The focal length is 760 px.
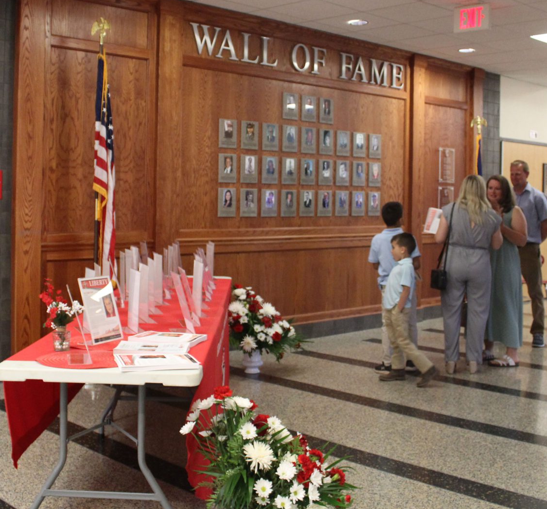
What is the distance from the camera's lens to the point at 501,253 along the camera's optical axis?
660 centimetres

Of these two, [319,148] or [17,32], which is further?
[319,148]

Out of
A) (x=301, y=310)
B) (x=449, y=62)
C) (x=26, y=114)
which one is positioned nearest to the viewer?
(x=26, y=114)

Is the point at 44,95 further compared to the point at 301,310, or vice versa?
the point at 301,310

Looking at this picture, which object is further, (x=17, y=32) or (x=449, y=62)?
(x=449, y=62)

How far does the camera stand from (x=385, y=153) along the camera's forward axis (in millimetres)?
9002

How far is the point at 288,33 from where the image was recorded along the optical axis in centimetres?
772

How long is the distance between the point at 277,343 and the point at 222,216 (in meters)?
1.62

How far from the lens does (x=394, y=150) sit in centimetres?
911

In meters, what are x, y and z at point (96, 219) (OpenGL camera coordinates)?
(-1.34, 0.27, -5.72)

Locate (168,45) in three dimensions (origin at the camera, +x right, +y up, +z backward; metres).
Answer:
(-0.92, 1.84, -6.68)

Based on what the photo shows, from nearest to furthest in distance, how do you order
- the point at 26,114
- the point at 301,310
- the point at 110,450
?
1. the point at 110,450
2. the point at 26,114
3. the point at 301,310

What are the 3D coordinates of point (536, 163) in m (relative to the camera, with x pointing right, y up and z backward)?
(4.00, 1.38, -11.50)

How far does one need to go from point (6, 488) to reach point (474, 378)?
3925 mm

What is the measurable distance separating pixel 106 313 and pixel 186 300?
0.55 meters

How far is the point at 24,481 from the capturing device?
381cm

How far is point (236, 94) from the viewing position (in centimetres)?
735

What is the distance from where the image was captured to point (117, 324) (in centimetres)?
357

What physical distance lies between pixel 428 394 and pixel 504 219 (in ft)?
6.13

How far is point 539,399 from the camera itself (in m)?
5.65

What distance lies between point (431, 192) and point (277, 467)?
7354 mm

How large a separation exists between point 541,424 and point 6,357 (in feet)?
13.0

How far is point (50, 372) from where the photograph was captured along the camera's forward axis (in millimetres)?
2985
